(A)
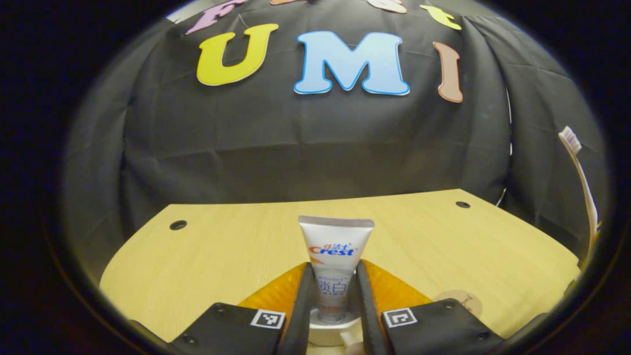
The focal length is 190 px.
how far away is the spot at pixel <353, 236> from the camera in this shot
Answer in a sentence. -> Its depth is about 11.5cm.
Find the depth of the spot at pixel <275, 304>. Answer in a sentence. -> The depth is 8.2cm.
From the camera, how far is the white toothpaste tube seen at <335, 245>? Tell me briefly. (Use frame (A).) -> About 11.7cm.
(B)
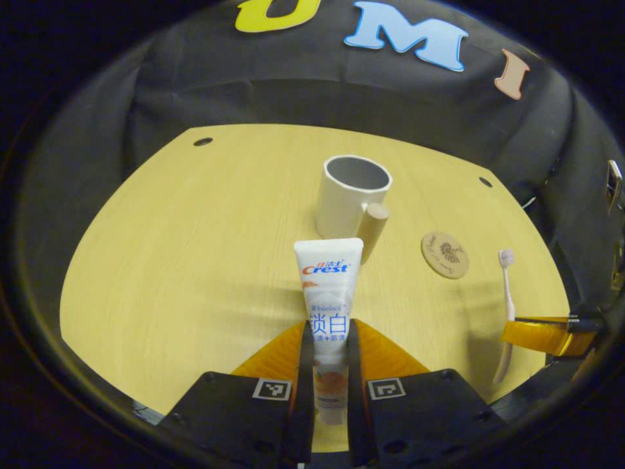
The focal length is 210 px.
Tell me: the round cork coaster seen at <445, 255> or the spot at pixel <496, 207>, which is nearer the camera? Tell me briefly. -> Looks like the round cork coaster seen at <445, 255>.
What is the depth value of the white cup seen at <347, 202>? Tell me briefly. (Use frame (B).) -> Somewhere near 22.7cm.
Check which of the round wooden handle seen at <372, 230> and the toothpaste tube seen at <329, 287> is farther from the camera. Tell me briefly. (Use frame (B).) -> The round wooden handle.
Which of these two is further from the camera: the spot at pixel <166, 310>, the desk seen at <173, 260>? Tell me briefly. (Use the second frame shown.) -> the desk seen at <173, 260>
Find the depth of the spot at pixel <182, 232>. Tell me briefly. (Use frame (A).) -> Depth: 36.2cm.
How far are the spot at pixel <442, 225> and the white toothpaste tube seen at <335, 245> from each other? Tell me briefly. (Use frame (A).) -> About 42.6cm apart.
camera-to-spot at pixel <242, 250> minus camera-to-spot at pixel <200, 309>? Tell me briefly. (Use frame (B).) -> Something like 6.4cm.
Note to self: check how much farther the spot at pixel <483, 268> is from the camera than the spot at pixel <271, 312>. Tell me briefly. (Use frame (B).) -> Around 6.2cm, I think.
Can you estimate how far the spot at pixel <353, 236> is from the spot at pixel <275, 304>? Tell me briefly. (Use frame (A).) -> Best guess: 7.3cm.
